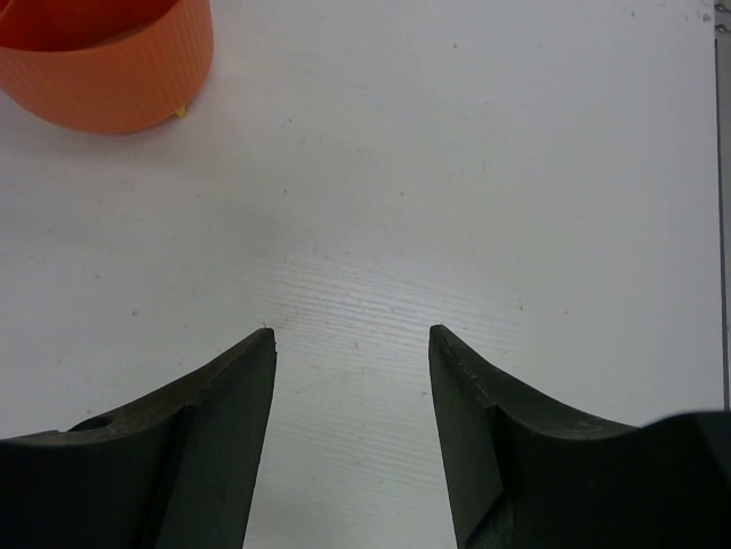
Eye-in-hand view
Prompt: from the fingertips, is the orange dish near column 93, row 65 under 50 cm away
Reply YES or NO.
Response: YES.

